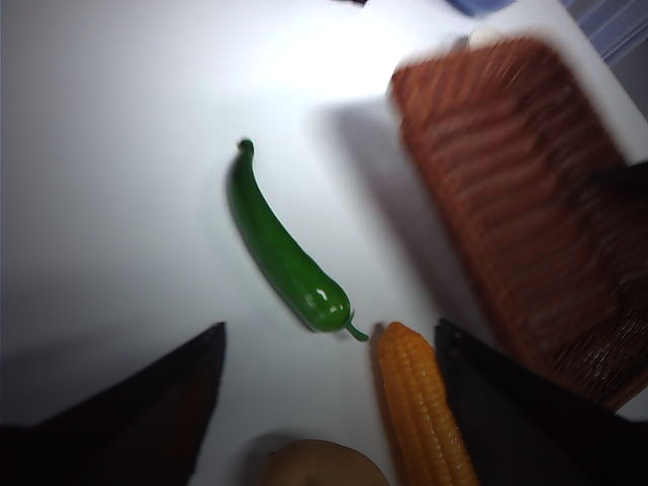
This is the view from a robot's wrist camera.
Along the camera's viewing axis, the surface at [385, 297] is 37.0 cm out.
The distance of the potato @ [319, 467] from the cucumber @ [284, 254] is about 13.4 cm.
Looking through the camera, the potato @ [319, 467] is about 21.9 cm away.
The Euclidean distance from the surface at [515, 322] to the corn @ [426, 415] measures 8.2 cm.
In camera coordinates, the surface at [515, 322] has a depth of 29.3 cm.
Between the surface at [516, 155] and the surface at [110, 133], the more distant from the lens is the surface at [516, 155].
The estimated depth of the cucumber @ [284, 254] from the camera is 30.7 cm.
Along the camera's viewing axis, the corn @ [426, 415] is 27.9 cm out.
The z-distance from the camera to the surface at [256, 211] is 31.9 cm.
